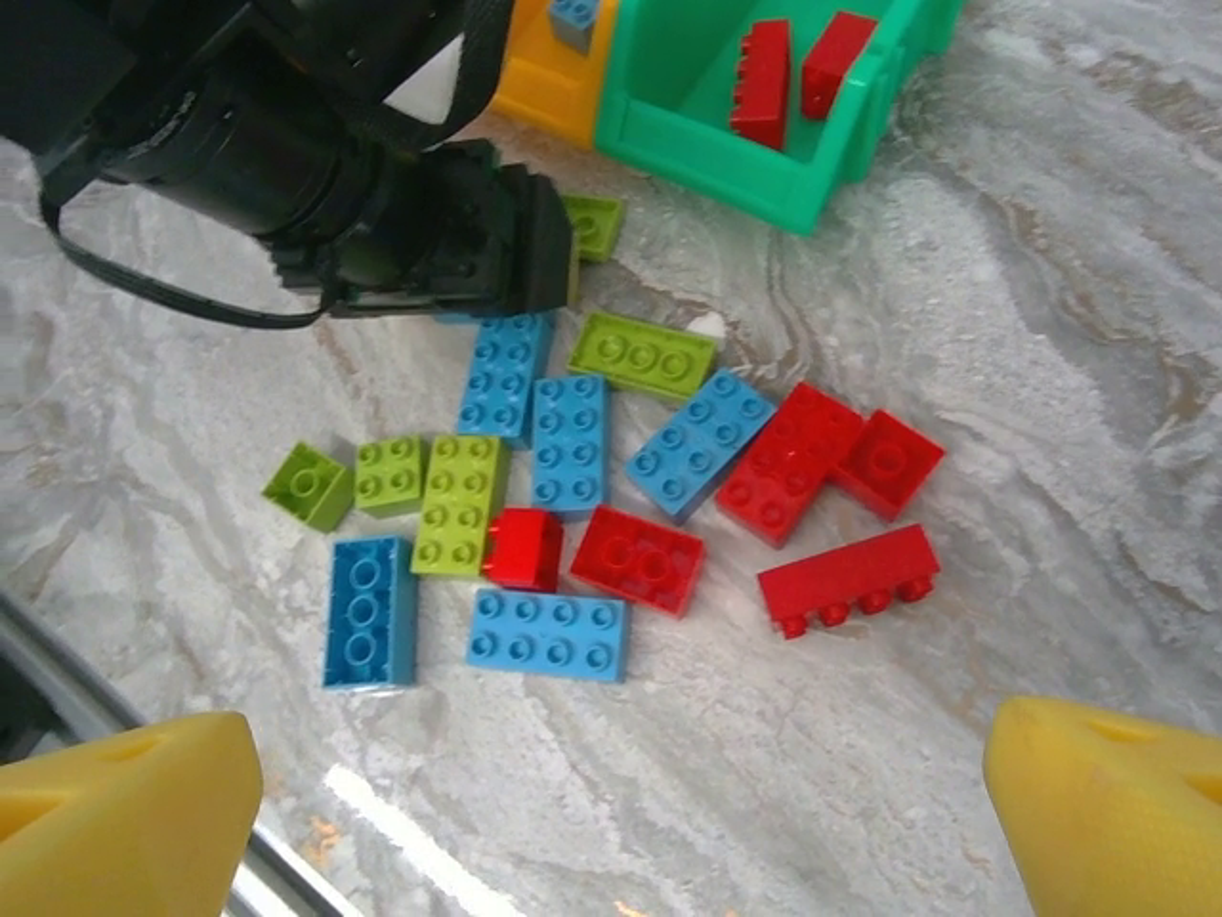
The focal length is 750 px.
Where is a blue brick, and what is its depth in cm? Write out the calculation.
Location: (524, 631)
Edge pixels: (472, 625), (627, 642)
Apparent size = √((627 - 472)² + (642 - 625)²) = 156 px
True size ≈ 6.6 cm
Depth = focal length · true size / apparent size = 750 · 6.6 / 156 = 31.7 cm
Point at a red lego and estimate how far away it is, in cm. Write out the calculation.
Location: (646, 562)
Edge pixels: (582, 539), (695, 580)
Apparent size = √((695 - 582)² + (580 - 539)²) = 120 px
True size ≈ 4.9 cm
Depth = focal length · true size / apparent size = 750 · 4.9 / 120 = 30.6 cm
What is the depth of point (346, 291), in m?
0.301
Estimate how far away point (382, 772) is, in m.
0.314
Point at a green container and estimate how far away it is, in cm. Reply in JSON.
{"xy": [663, 113], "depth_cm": 34.7}
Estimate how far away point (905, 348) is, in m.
0.332
